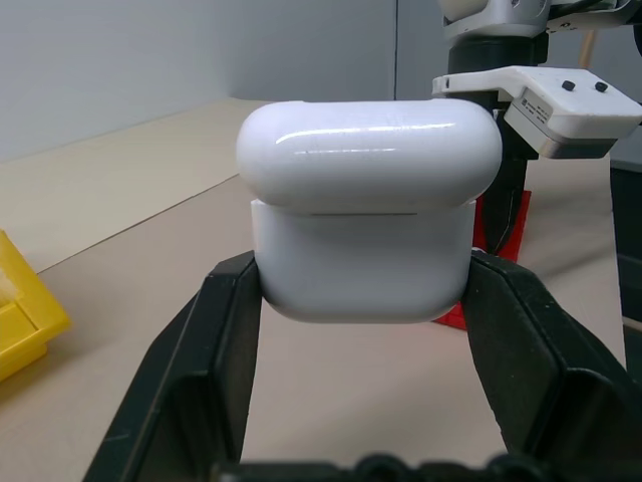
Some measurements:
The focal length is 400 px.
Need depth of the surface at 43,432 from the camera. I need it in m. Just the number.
0.178

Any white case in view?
Yep

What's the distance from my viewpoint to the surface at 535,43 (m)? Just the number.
0.226

